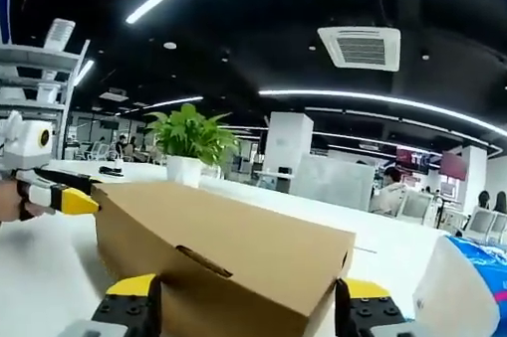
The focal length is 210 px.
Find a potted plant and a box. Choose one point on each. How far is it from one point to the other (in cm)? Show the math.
Potted plant: pixel (191, 139), depth ≈ 74.1 cm
Box: pixel (249, 271), depth ≈ 9.7 cm
Difference across the image ≈ 28.2 cm
Depth difference = 74.1 - 9.7 = 64.4 cm
Total distance = √(difference across the image² + depth difference²) = √(28.2² + 64.4²) = 70.3 cm
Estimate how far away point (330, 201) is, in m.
1.07
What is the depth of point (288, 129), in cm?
510.4
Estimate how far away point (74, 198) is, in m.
0.17
